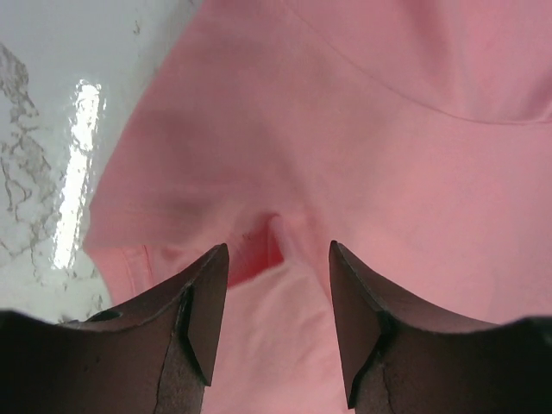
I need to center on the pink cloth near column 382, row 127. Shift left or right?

Relative to my fingers, the pink cloth near column 382, row 127 is on my right.

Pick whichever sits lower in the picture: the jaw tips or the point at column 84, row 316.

The point at column 84, row 316 is lower in the picture.

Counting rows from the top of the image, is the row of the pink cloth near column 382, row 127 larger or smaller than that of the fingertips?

The row number is smaller for the pink cloth near column 382, row 127.

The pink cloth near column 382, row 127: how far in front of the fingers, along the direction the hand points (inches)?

The fingertips would draw level with the pink cloth near column 382, row 127 after a forward move of 2.6 inches.

